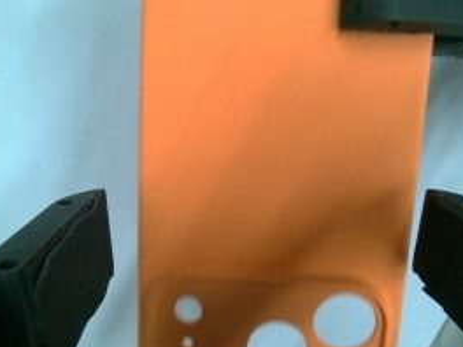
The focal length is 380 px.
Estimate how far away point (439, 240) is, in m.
0.082
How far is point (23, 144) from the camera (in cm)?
14.5
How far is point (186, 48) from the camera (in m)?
0.096
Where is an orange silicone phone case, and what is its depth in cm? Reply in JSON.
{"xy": [284, 99], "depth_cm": 9.7}
